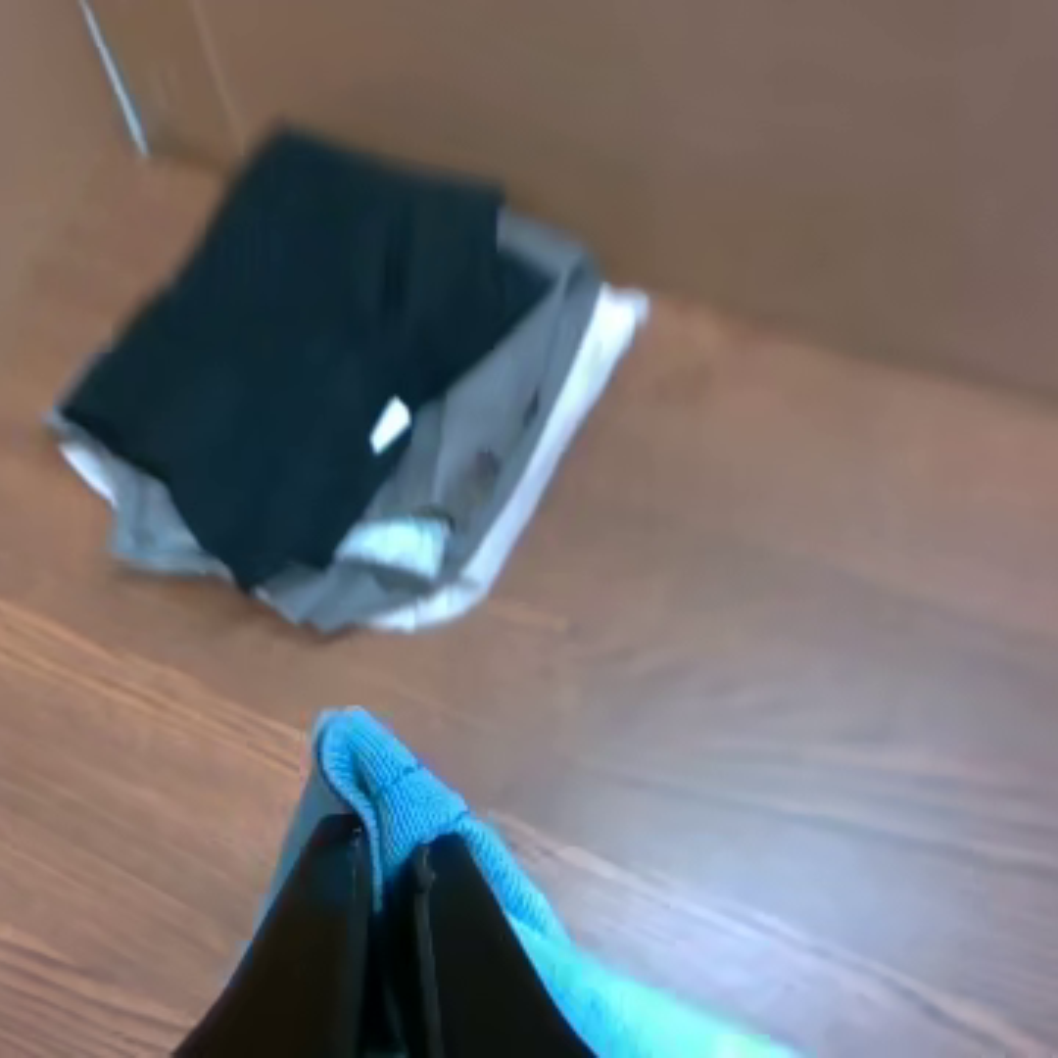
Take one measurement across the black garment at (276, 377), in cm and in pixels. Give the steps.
True span ≈ 23.1 cm
Edges: (178, 500), (437, 177)
Apparent span = √((437 - 178)² + (500 - 177)²) = 414 px
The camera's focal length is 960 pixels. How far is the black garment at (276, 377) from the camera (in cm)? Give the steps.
Depth = focal length × true span / apparent span = 960 × 23.1 / 414 = 53.6 cm
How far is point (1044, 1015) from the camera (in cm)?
47.2
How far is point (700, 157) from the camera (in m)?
0.555
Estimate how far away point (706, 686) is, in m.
0.554
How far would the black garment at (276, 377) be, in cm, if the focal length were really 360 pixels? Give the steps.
Depth = focal length × true span / apparent span = 360 × 23.1 / 414 = 20.1 cm
